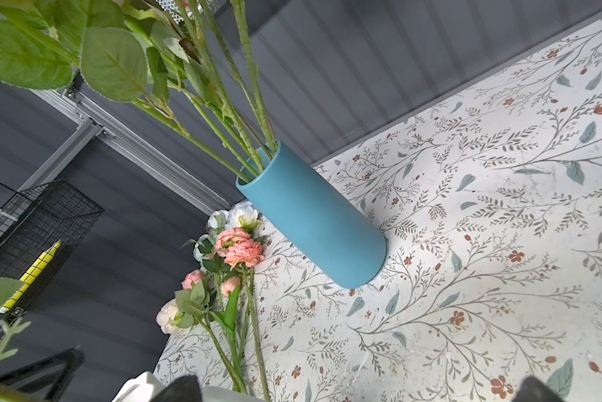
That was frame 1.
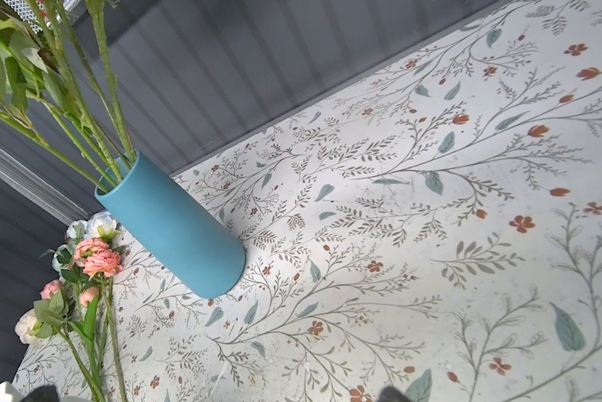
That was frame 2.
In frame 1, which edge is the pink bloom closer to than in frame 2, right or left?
right
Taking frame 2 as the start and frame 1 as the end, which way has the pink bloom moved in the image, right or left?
right
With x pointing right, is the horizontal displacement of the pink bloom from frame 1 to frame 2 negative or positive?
negative
